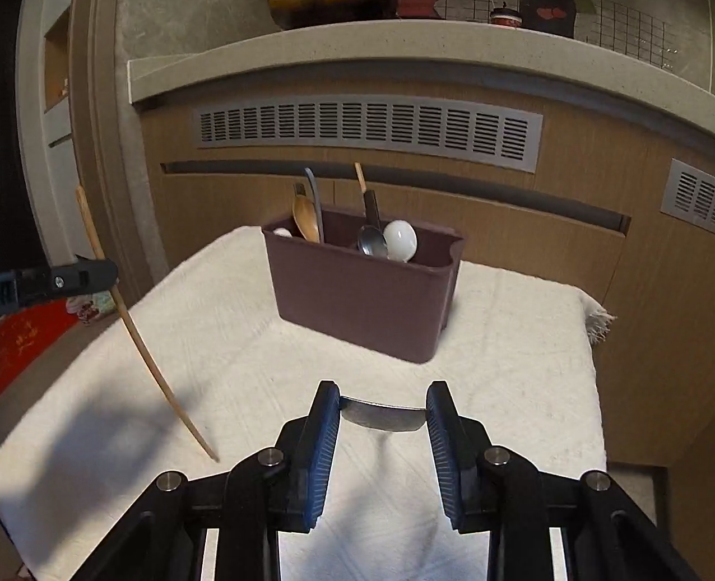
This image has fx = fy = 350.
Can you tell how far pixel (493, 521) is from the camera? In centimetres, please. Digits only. 5.7
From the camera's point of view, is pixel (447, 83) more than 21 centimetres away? Yes
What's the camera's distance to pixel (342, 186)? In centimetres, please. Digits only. 51.8
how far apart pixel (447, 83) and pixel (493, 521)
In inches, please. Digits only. 18.0
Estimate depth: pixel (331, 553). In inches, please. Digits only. 6.8
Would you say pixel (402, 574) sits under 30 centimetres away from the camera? Yes
